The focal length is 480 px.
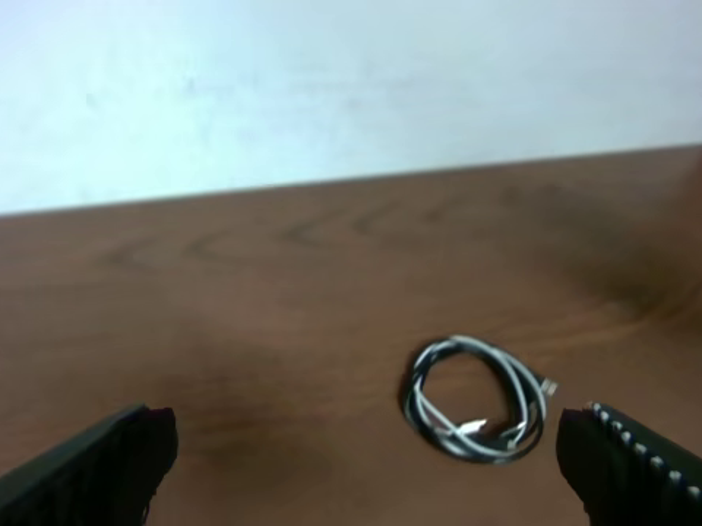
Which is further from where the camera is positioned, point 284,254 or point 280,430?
point 284,254

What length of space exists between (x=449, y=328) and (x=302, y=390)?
0.582 ft

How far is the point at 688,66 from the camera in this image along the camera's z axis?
759mm

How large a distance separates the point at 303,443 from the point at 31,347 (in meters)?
0.269

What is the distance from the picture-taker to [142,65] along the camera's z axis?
50.0 centimetres

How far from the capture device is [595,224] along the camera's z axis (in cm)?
68.6

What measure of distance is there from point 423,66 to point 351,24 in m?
0.115

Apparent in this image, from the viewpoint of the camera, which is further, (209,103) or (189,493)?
(209,103)

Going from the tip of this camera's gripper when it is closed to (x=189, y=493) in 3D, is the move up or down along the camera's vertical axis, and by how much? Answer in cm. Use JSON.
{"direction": "down", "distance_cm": 14.6}

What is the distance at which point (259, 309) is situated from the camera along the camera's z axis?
0.509 m

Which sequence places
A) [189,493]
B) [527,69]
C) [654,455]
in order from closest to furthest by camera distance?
[654,455] < [189,493] < [527,69]

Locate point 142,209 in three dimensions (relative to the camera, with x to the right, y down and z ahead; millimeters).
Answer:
(-256, -66, 594)

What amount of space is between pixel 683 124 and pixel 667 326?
518mm

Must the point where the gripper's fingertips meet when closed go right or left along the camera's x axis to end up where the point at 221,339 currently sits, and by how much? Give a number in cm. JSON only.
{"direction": "left", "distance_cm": 13.1}

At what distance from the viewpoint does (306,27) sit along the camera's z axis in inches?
20.71

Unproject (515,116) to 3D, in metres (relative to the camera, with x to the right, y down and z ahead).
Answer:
(0.251, -0.223, 0.712)

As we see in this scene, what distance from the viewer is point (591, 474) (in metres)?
0.089

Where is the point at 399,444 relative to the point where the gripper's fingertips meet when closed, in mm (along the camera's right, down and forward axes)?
(41, 127, 324)

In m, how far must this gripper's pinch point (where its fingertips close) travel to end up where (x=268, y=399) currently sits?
0.361

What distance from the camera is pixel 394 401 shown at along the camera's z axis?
1.470 feet

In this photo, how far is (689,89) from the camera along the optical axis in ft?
2.625

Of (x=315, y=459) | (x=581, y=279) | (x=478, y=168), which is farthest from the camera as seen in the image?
(x=478, y=168)

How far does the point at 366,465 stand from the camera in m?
0.403

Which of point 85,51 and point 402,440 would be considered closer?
point 402,440

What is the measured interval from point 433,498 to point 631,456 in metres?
0.354

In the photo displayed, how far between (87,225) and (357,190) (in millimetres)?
340

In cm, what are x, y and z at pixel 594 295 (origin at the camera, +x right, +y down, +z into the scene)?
(30.4, 4.1, 57.8)
